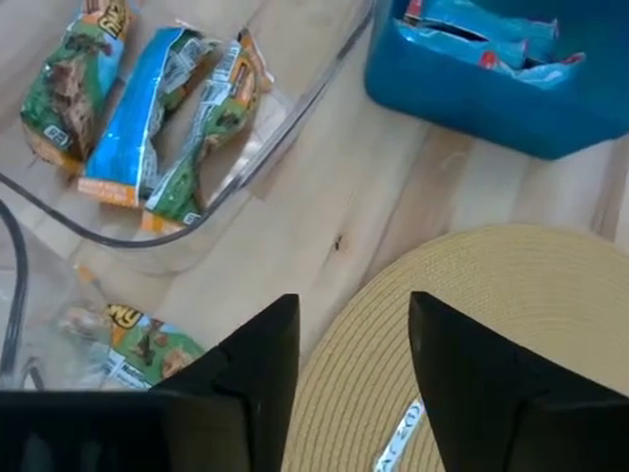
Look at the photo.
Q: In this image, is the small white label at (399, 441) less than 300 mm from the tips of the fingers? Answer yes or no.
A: yes
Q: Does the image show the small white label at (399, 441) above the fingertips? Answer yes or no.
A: no
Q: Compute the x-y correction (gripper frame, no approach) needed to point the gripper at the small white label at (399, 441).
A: 35 mm to the right, 133 mm down
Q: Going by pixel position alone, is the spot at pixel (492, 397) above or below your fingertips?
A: below
